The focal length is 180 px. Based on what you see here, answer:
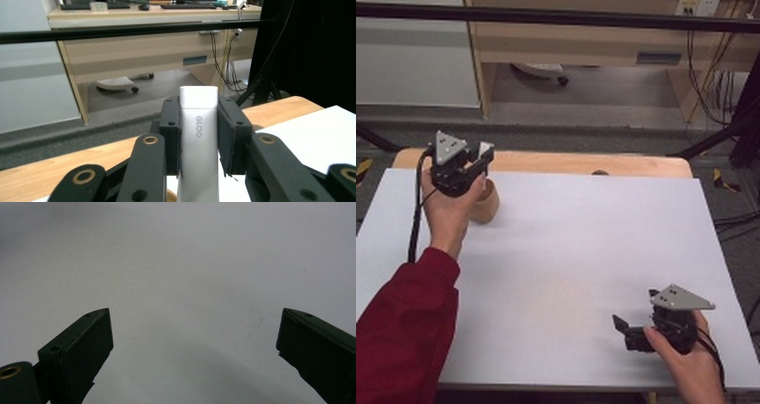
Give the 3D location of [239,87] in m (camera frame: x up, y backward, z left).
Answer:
(0.134, -1.844, -0.623)

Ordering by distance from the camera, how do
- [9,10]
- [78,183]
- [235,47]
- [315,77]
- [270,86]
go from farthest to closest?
[235,47]
[270,86]
[315,77]
[9,10]
[78,183]

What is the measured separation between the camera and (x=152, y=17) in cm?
116.9

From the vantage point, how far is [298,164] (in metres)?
0.057

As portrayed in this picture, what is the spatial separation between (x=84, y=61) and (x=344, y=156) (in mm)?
1265

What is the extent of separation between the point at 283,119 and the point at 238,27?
0.802 meters

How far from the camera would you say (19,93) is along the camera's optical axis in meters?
1.077

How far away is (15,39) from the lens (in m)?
0.713

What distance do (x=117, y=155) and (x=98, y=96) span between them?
1.485m

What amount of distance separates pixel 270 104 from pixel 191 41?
0.978 metres

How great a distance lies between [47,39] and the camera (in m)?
0.752

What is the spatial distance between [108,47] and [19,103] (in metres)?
0.641

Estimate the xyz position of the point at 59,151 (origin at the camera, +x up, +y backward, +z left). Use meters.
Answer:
(-0.315, -1.144, 0.752)

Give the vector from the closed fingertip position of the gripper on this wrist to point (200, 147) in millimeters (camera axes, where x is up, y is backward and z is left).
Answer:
(-16, 23, -1)

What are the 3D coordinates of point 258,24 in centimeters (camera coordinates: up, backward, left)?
(47.2, -112.2, -49.6)

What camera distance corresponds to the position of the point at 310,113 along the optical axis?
0.485m

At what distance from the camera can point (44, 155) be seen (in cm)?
111.3

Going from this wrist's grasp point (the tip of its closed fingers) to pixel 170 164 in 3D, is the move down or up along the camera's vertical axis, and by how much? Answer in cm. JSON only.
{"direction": "down", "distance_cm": 2.0}

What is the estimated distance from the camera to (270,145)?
66 mm

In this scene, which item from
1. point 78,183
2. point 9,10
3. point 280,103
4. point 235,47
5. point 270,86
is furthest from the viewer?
point 235,47

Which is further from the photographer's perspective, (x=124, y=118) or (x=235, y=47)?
(x=235, y=47)

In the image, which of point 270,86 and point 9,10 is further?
point 270,86

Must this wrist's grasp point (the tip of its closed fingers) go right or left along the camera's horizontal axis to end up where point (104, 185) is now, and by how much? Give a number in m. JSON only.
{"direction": "left", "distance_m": 0.034}

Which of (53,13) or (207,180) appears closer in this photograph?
(207,180)

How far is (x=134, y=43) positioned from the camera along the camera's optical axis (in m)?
1.213

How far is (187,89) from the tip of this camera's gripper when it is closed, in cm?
2.4

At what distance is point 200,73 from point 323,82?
1058 millimetres
